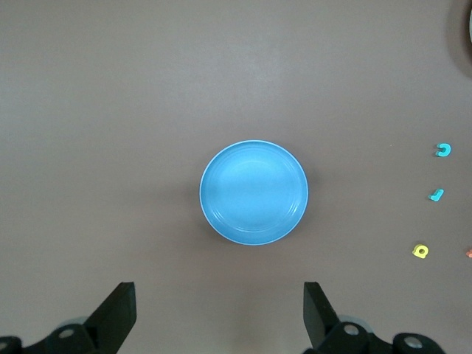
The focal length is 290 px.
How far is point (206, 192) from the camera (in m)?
0.53
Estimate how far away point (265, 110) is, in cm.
51.2
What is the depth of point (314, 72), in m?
0.50
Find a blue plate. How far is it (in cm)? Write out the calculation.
Position in the image: (253, 184)
Edges: (200, 192), (307, 192)
Size in pixels = 307 − 200 = 107 px
True size ≈ 19.6 cm
Depth = focal length × true size / size in pixels = 290 × 19.6 / 107 = 53.1 cm
